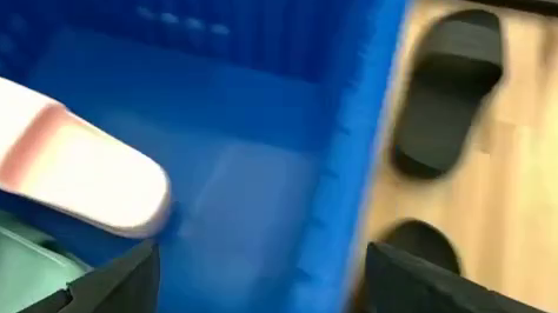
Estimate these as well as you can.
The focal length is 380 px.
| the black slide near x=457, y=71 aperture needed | 3.2 inches. |
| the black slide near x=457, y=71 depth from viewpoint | 16.7 inches. |
